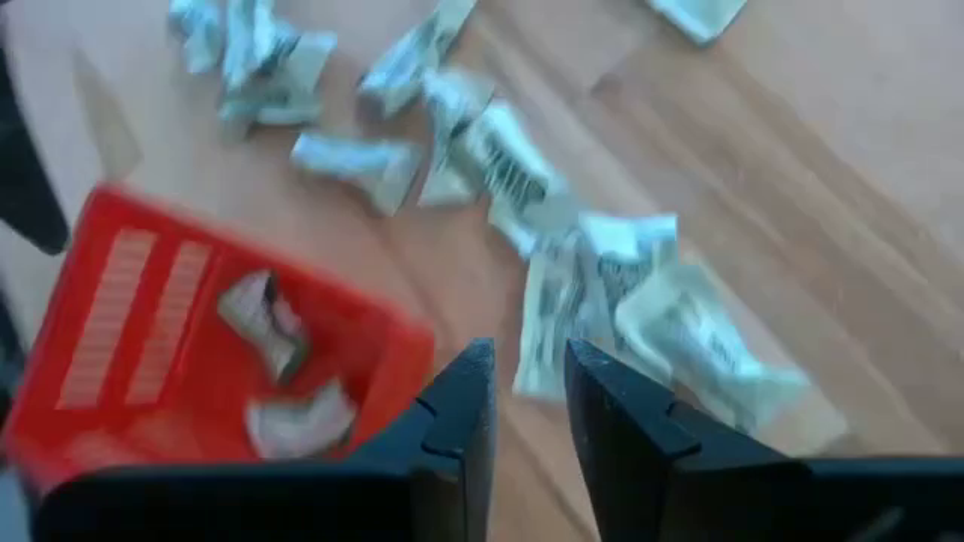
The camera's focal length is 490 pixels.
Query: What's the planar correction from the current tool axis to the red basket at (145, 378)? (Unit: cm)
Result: Move 17.7 cm to the left and 7.4 cm down.
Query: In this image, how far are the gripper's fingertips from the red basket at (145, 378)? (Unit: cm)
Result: Distance is 21.8 cm.
